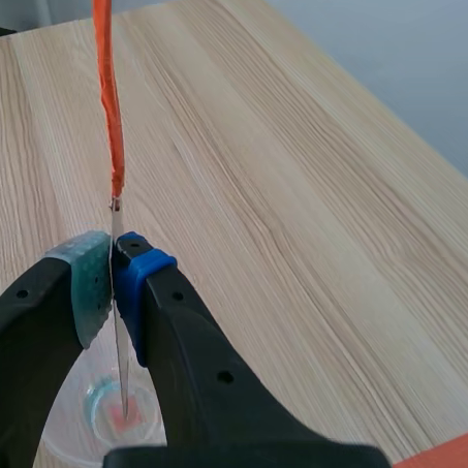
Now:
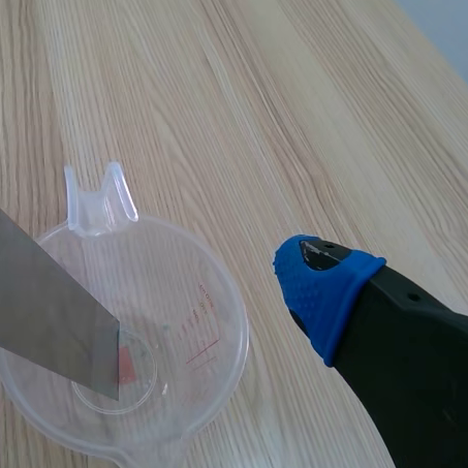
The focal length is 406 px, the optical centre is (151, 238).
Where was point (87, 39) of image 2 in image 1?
[77, 149]
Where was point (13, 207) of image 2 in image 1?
hidden
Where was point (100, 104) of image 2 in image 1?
[93, 201]
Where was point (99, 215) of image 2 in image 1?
hidden
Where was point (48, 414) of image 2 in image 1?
[78, 455]
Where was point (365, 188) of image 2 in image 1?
[317, 232]
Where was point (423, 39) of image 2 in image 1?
[359, 89]
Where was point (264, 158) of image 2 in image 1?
[229, 222]
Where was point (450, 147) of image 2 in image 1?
[391, 181]
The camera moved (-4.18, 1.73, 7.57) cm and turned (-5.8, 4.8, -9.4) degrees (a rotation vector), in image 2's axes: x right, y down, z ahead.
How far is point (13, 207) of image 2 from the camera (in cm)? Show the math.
Match in image 1: hidden, so can't triangulate
Depth by eye ≈ 27.3 cm
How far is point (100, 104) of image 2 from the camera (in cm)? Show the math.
Match in image 1: (93, 201)
Lens distortion: small
Without the rotation = (93, 201) rotated by (5.8, -4.8, 9.4) degrees = (67, 146)
Parallax in y = 146 − 104 = 42 px
Pixels from centre = 146 − 238 = -92 px
Depth = (focal length × move down − pixels from centre × move ahead) / parallax = (406 × 1.73 − (-92) × 7.57) / 42 = (702.38 − (-696.44)) / 42 = 1398.82 / 42 = 33.3 cm
